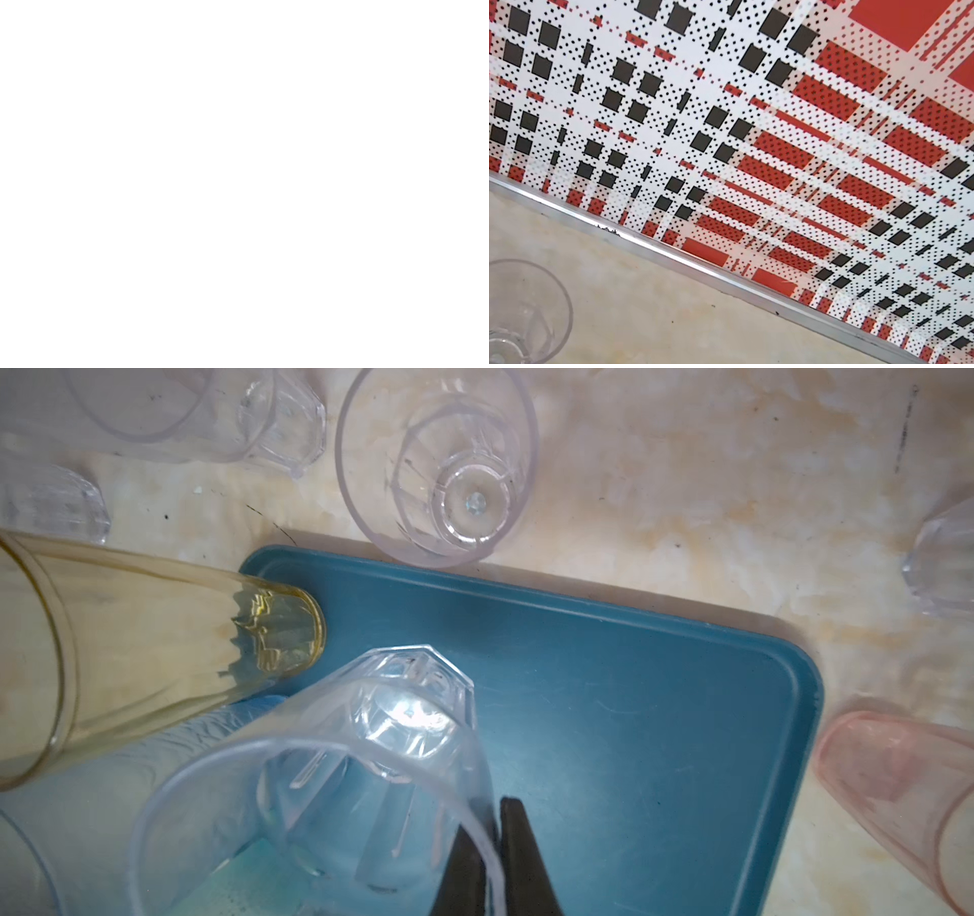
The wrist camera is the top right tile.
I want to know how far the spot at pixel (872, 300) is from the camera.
That's 0.65 m.
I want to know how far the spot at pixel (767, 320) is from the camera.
That's 0.53 m.
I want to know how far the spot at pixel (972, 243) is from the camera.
That's 0.58 m.
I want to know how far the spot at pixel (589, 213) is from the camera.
That's 0.50 m.
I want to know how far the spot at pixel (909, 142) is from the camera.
That's 0.49 m.
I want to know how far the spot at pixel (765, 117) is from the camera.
That's 0.46 m.
